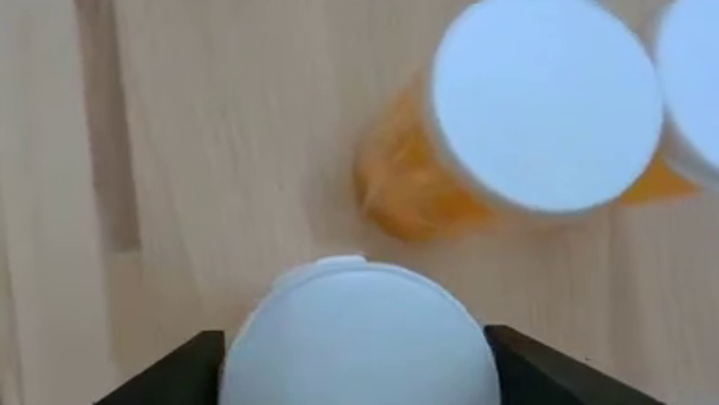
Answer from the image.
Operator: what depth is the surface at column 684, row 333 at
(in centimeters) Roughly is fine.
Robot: ~20 centimeters
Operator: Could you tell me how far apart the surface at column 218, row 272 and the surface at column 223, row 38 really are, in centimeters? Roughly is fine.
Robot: ~7 centimeters
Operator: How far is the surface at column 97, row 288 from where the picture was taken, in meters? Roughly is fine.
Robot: ~0.28 meters
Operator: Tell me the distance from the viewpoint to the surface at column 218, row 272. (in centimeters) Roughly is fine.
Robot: ~16 centimeters
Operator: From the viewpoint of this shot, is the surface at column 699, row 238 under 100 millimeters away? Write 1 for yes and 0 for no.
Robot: 0
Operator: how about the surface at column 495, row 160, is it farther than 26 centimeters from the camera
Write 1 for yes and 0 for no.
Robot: 0
